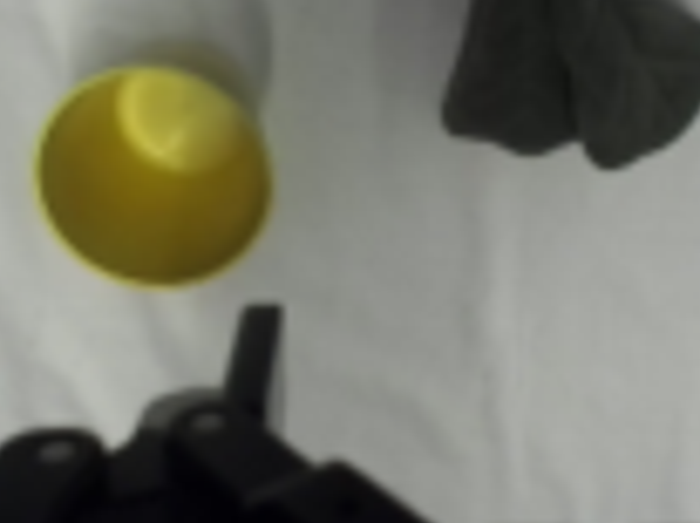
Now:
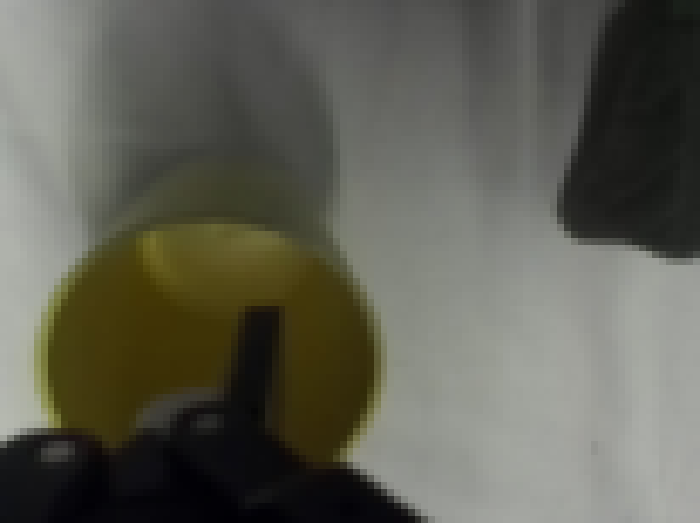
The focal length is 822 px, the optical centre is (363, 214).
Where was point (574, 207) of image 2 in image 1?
[452, 110]
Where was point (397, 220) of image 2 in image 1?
[316, 111]
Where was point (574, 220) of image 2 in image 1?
[452, 121]
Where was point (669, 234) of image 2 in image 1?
[520, 136]
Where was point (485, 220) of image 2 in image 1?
[384, 117]
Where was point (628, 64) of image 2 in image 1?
[490, 0]
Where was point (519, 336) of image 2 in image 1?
[408, 212]
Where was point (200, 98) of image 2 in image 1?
[170, 2]
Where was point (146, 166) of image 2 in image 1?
[127, 51]
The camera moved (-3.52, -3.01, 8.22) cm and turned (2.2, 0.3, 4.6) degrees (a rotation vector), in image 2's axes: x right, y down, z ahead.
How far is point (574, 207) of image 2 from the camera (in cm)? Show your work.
In image 1: (452, 110)
Lens distortion: small
Without the rotation = (452, 110) rotated by (-2.2, -0.3, -4.6) degrees = (440, 135)
Shift in x = 440 − 574 = -134 px
Pixels from centre = 440 − 363 = 77 px
Depth = (focal length × move right − pixels from centre × move ahead) ÷ shift = (822 × (-3.52) − 77 × 8.22) ÷ (-134) = (-2893.44 − 632.94) ÷ (-134) = -3526.38 ÷ (-134) = 26.3 cm
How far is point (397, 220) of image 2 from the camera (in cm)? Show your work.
In image 1: (316, 111)
Lens distortion: small
Without the rotation = (316, 111) rotated by (-2.2, -0.3, -4.6) degrees = (305, 147)
Shift in x = 305 − 397 = -92 px
Pixels from centre = 305 − 363 = -58 px
Depth = (focal length × move right − pixels from centre × move ahead) ÷ shift = (822 × (-3.52) − (-58) × 8.22) ÷ (-92) = (-2893.44 − (-476.76)) ÷ (-92) = -2416.68 ÷ (-92) = 26.3 cm
